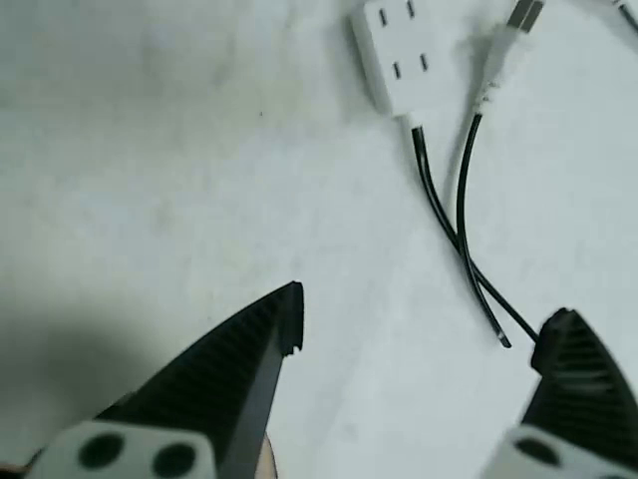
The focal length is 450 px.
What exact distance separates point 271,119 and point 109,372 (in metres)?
0.152

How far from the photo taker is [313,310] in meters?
0.239

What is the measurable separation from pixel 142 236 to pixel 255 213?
56 millimetres

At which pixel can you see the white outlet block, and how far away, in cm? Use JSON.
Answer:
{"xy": [394, 50], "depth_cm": 20.1}

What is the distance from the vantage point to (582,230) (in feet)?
0.814

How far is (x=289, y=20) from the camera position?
0.211 meters

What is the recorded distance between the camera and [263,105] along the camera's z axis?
21.6 centimetres

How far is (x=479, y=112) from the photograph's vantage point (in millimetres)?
227

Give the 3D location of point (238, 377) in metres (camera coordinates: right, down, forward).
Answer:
(-0.018, 0.028, 0.093)

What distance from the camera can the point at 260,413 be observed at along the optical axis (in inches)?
3.99

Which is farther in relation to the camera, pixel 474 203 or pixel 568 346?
pixel 474 203

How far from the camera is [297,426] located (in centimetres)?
25.0

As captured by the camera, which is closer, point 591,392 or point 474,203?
point 591,392

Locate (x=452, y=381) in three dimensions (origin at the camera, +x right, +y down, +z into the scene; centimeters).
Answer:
(7.1, 8.1, 25.7)

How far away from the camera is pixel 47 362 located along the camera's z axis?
22.5 centimetres

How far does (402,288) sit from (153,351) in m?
0.134

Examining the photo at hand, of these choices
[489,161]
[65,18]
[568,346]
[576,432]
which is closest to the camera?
[576,432]

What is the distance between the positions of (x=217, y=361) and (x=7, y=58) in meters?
0.189
